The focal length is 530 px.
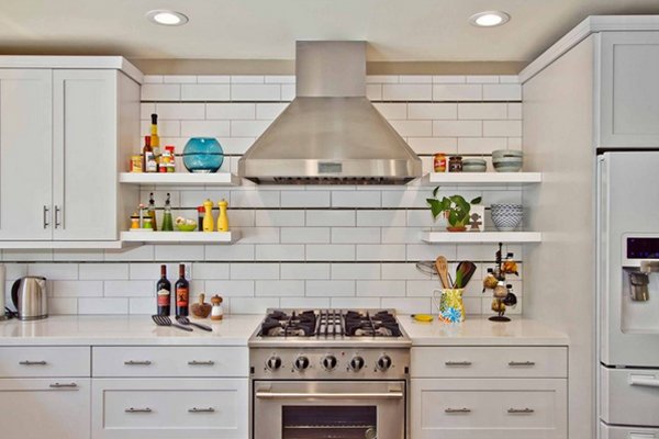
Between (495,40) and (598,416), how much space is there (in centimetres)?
186

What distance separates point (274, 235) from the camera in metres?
3.14

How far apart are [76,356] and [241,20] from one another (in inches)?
68.9

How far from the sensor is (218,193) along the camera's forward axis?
313 cm

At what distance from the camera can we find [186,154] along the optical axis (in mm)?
2900

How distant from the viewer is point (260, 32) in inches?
105

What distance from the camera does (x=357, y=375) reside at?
2463 millimetres

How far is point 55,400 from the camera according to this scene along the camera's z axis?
2.50 m

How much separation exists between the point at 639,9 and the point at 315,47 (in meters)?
1.51

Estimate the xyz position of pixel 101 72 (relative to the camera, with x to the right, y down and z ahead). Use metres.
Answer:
(-1.18, -0.76, 2.77)

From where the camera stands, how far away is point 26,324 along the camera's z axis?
9.22 ft

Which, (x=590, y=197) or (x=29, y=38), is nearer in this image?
(x=590, y=197)

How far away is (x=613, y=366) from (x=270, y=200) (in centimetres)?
192

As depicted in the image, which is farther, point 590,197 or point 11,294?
point 11,294

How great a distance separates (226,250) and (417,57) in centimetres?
157

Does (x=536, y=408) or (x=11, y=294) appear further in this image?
(x=11, y=294)

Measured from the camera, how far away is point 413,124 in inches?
123

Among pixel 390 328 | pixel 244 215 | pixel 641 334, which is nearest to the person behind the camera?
pixel 641 334

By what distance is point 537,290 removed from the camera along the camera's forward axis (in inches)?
114

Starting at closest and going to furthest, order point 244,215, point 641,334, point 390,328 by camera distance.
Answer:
point 641,334, point 390,328, point 244,215

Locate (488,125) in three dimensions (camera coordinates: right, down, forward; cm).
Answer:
(93, -55, 313)

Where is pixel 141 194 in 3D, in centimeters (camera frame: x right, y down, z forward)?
(-110, -14, 313)

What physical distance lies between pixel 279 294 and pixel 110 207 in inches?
41.2
